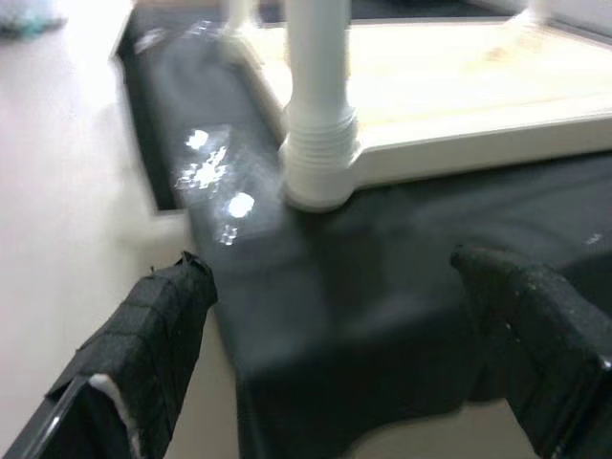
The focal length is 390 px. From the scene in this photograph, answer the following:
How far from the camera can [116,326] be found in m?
0.067

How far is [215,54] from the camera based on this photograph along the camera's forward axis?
0.455 metres

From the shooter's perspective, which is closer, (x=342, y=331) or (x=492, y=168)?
(x=342, y=331)

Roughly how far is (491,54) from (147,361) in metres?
0.545

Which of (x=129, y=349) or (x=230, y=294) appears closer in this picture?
(x=129, y=349)

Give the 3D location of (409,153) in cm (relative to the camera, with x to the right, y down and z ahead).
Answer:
(6.5, -5.0, 25.5)

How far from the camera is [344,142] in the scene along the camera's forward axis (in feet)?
0.751

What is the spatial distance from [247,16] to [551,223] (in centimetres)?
39.6

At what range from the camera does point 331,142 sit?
22.6 centimetres

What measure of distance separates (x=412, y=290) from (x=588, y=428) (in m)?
0.148

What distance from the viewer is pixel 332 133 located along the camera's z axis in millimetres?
222

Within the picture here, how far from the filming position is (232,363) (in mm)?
173

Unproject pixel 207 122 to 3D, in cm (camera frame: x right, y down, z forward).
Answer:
(-8.8, -9.2, 33.6)

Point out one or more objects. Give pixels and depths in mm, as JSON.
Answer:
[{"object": "white threaded socket", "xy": [320, 172], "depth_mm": 236}]

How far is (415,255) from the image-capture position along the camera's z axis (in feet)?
0.739

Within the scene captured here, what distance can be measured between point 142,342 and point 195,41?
1.641 ft

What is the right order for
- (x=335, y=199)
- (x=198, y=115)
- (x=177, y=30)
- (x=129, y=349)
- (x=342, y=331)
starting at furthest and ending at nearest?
(x=177, y=30), (x=198, y=115), (x=335, y=199), (x=342, y=331), (x=129, y=349)

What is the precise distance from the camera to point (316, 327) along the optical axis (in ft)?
0.623
